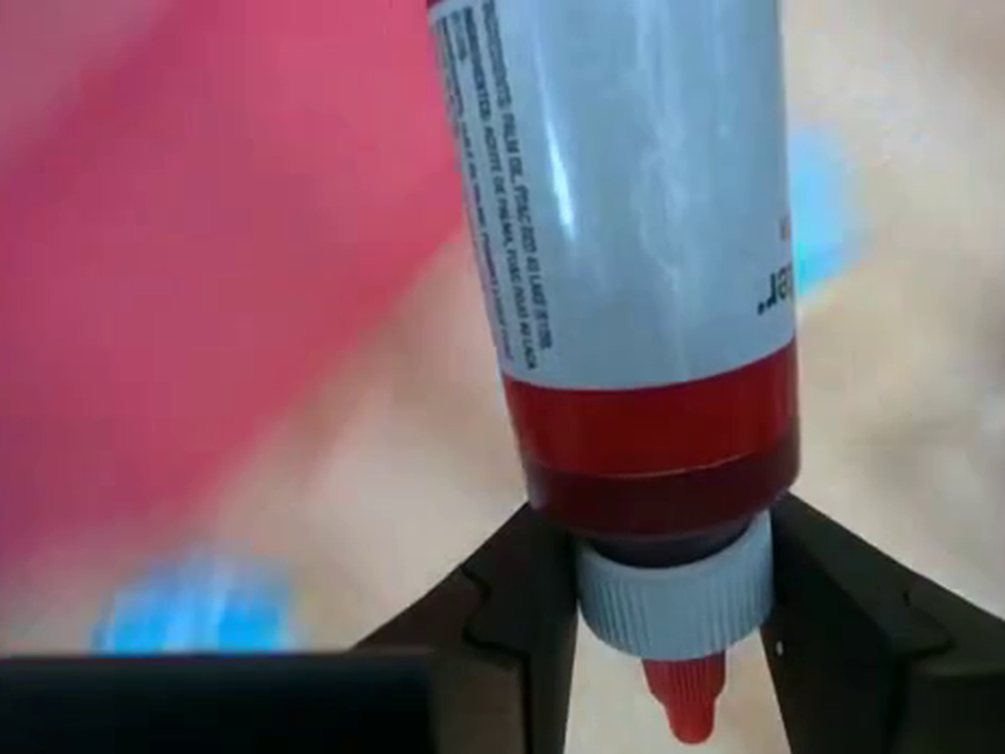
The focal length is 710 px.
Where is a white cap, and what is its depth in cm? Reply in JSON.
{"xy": [674, 614], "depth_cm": 8.4}
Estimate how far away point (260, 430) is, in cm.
27.5
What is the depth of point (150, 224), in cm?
28.6
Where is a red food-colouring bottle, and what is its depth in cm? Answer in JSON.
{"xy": [616, 94], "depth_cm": 6.4}
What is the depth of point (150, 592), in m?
0.27
